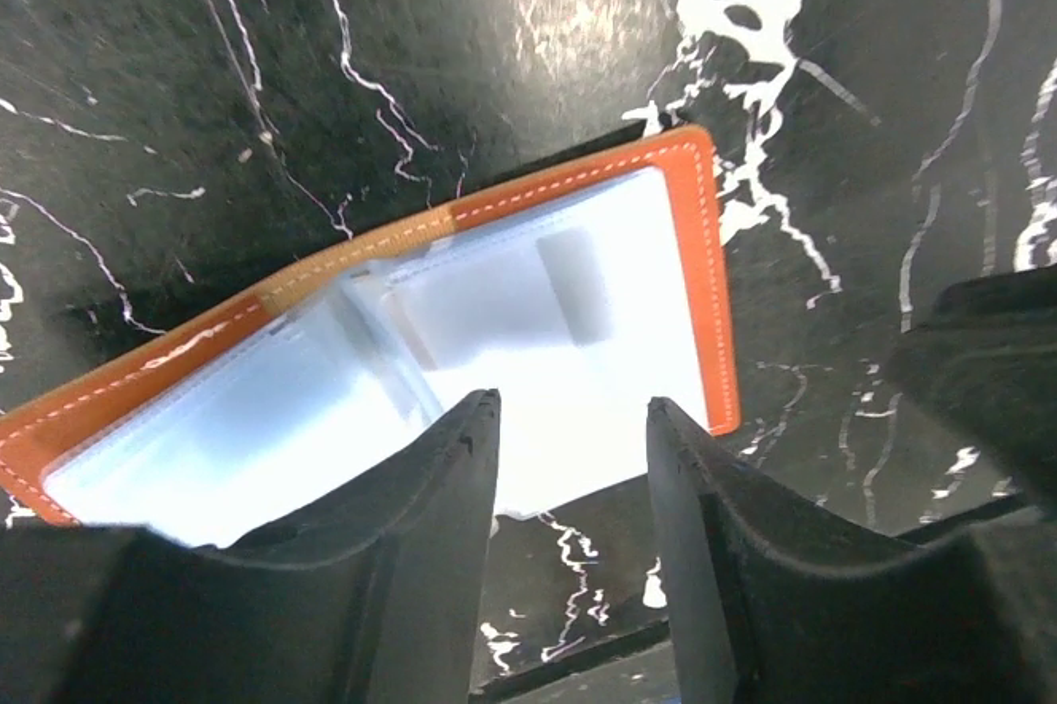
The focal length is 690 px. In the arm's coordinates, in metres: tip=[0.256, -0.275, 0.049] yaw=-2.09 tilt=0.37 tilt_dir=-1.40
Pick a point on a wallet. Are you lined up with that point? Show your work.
Wallet: pixel (538, 290)
Spot straight below the gripper: (544, 351)
Gap right in the picture ≈ -0.001 m
Gap up in the picture ≈ 0.018 m
Picture right, in the arm's axes = (cos(yaw), sin(yaw)) = (cos(-2.09), sin(-2.09)) = (-0.496, -0.868)
Picture up, in the arm's axes = (-sin(yaw), cos(yaw)) = (0.868, -0.496)
Move = gap right × picture right + gap up × picture up = -0.001 × (-0.496, -0.868) + 0.018 × (0.868, -0.496) = (0.016, -0.008) m
Target = tip + move = (0.256, -0.275) + (0.016, -0.008) = (0.272, -0.283) m
Distance to move = √(0.016² + (-0.008)²) = 0.018 m
Lined up (within 0.02 m)? 0.018 < 0.02, so yes
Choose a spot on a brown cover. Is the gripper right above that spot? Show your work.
Brown cover: pixel (18, 445)
Spot straight below the gripper: (544, 351)
Gap right in the picture ≈ -0.104 m
Gap up in the picture ≈ 0.011 m (measured in the arm's xy plane; from this camera angle, the point appears below the landing spot)
Picture right, in the arm's axes = (cos(yaw), sin(yaw)) = (cos(-2.09), sin(-2.09)) = (-0.496, -0.868)
Picture up, in the arm's axes = (-sin(yaw), cos(yaw)) = (0.868, -0.496)
Move = gap right × picture right + gap up × picture up = -0.104 × (-0.496, -0.868) + 0.011 × (0.868, -0.496) = (0.061, 0.085) m
Target = tip + move = (0.256, -0.275) + (0.061, 0.085) = (0.317, -0.190) m
Distance to move = √(0.061² + 0.085²) = 0.105 m
Lined up (within 0.02 m)? 0.105 ≥ 0.02, so no
